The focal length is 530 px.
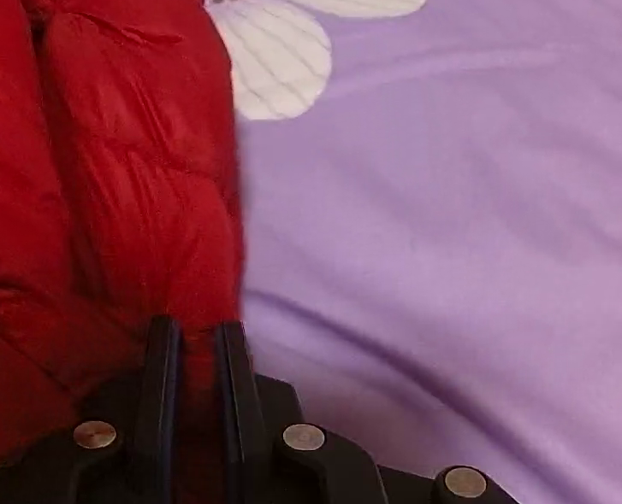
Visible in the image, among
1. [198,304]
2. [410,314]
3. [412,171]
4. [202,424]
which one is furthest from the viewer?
[412,171]

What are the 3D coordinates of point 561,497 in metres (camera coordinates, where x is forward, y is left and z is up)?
(0.124, -0.072, -0.067)

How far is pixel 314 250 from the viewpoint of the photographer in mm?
157

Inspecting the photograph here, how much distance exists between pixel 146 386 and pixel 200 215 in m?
0.051

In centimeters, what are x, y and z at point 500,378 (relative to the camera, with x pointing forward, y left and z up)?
(14.1, -5.4, -3.6)

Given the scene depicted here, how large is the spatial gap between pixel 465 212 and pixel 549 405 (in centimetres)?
6.9

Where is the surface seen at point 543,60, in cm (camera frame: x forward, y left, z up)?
(22.5, -11.5, 8.7)

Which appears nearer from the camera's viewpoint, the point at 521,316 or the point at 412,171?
the point at 521,316

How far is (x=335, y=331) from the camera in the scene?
14.5cm

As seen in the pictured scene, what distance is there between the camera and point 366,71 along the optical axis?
210mm

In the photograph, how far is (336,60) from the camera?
0.213 meters

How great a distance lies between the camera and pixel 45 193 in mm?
103

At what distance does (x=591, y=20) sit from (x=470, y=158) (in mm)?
153

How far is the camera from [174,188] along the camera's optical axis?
125 mm

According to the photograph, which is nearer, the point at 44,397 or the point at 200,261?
the point at 44,397

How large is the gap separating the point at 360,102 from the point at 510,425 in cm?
12.7

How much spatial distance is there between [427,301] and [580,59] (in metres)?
0.167

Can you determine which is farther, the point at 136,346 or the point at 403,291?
the point at 403,291

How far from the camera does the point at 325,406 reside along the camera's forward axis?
135 millimetres

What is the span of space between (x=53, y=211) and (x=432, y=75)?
16.5cm

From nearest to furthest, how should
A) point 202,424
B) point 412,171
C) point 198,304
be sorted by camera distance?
point 202,424, point 198,304, point 412,171

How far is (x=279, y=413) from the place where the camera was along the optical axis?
0.092 meters

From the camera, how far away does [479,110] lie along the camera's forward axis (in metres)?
0.201
